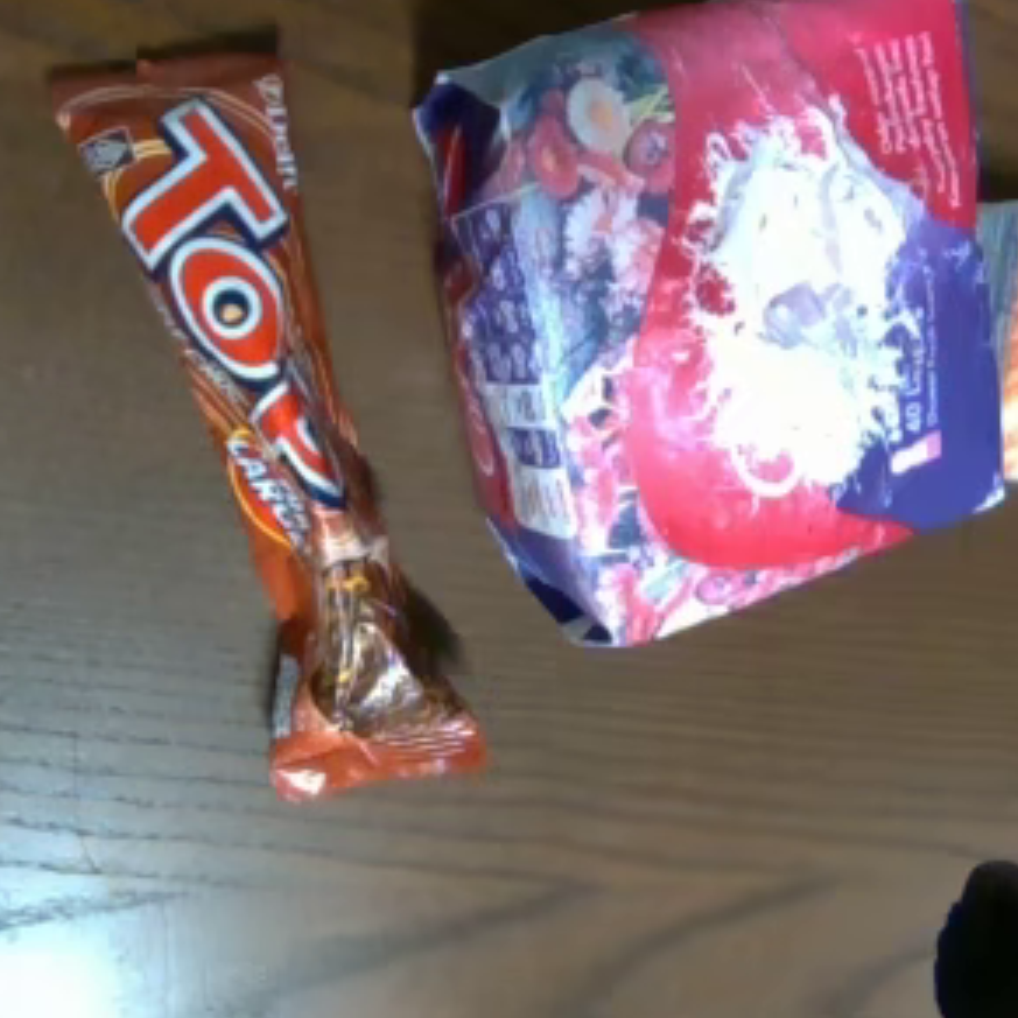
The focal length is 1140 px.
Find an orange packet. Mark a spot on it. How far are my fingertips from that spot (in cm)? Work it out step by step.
Where the fingertips would meet: at (388, 926), depth ≈ 9.5 cm
Orange packet: at (173, 124), depth ≈ 23.4 cm
Forward = object depth - fingertip depth = 23.4 - 9.5 = 13.9 cm
Right of the fingertips ≈ -4.6 cm
Down from the fingertips ≈ -11.6 cm
Straight-line distance = sqrt(forward^2 + right^2 + down^2) = sqrt(13.9^2 + (-4.6)^2 + (-11.6)^2) = 18.7 cm
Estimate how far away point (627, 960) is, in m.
0.336
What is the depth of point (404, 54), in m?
0.268
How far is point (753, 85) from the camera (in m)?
0.232
